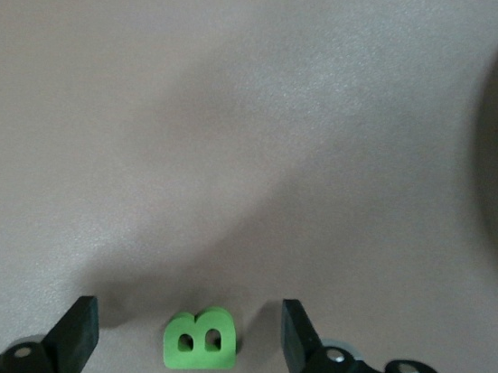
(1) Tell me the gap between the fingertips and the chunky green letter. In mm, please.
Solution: 16 millimeters
